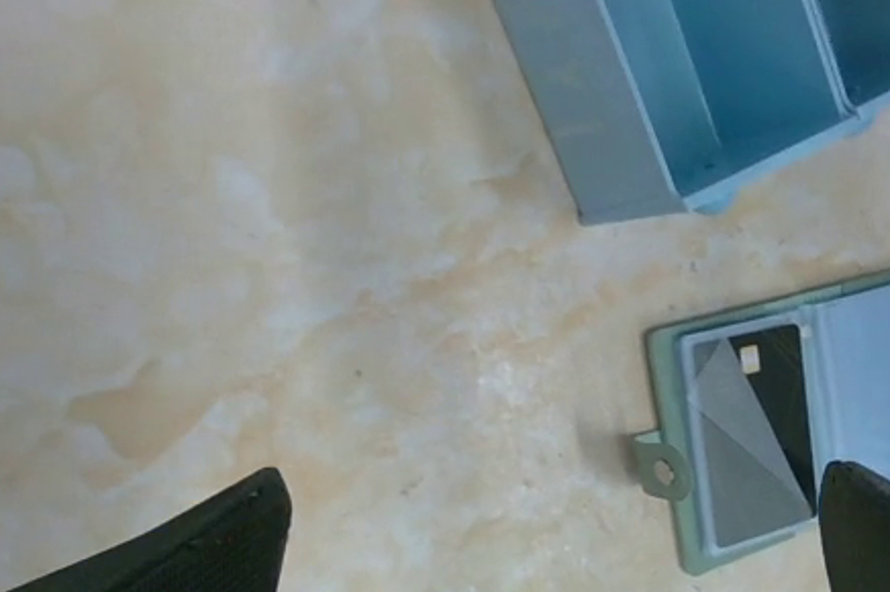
Where does the card holder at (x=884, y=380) sit, left or right, with respect to the gripper? Use a full sentence.
Answer:
The side of the gripper that the card holder is on is the right.
How far forward along the gripper's pointing direction does the card holder sit relative to the gripper's fingertips? Use a full sentence.
Answer:
The remaining forward travel before the fingers are even with the card holder is 17.4 centimetres.
